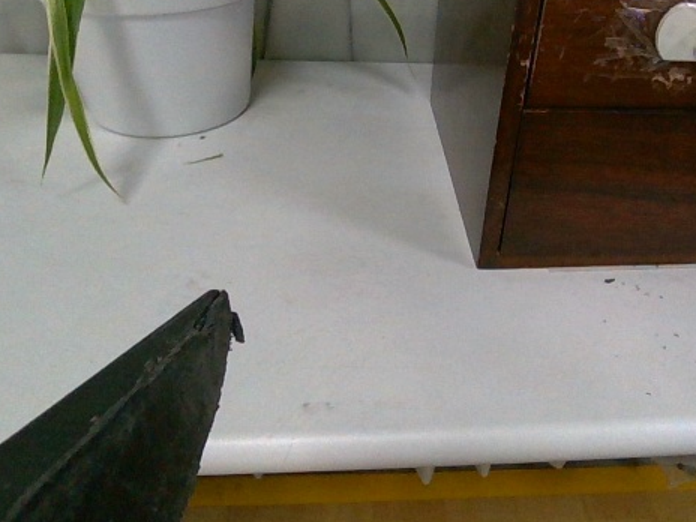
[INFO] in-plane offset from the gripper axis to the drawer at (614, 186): 108 mm to the right, 100 mm down
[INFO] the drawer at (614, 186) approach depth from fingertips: 235 mm
